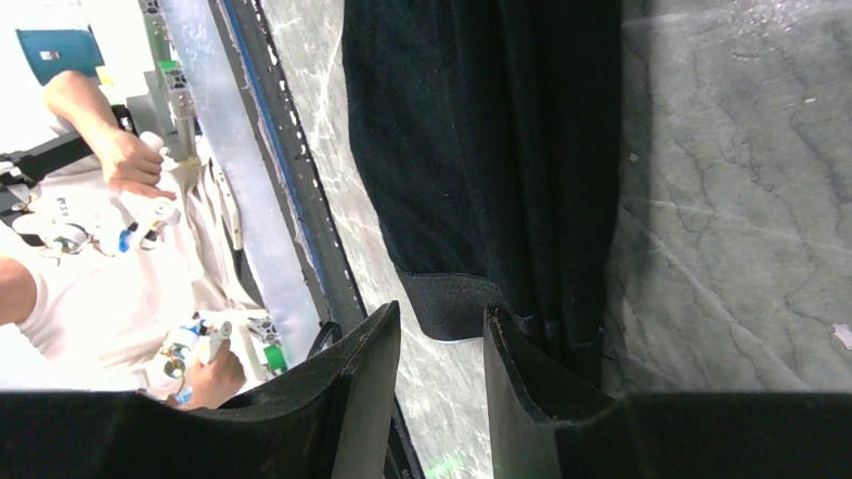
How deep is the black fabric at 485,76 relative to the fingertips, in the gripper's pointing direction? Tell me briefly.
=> Close to 1.6 cm.
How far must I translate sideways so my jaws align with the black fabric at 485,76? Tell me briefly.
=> Around 1.2 cm to the right.
